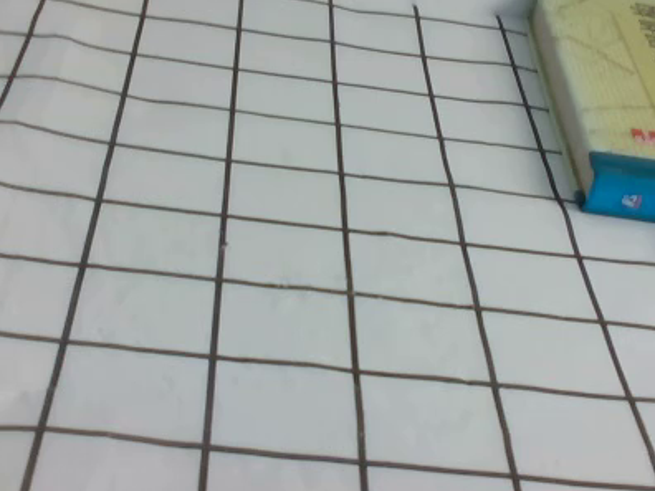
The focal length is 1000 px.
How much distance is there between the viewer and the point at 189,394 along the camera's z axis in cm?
32.0

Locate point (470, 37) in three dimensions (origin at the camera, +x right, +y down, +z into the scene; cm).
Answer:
(7.9, -11.5, 56.7)

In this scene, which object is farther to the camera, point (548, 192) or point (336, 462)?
point (548, 192)

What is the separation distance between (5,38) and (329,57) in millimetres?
157

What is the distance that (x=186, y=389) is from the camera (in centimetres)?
32.1

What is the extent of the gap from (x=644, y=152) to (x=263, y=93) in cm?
17.5

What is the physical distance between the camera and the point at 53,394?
309 millimetres

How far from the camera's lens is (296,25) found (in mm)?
537

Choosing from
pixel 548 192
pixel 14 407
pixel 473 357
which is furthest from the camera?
pixel 548 192

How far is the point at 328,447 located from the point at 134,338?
0.249 feet

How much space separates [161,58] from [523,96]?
184 mm

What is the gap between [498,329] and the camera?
37.5cm

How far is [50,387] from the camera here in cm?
31.1

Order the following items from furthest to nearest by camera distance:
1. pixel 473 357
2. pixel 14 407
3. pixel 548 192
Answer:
pixel 548 192 → pixel 473 357 → pixel 14 407

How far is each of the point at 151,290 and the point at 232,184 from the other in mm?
76

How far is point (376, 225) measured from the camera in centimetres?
41.2

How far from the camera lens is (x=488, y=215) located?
17.04 inches

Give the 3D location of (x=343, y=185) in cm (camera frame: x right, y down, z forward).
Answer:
(0.7, -2.5, 43.0)

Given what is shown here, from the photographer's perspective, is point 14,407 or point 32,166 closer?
point 14,407

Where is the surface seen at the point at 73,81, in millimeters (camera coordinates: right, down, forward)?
(-113, -73, 453)

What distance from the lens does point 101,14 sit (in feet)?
1.662

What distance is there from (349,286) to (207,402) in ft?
0.274

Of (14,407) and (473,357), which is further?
(473,357)
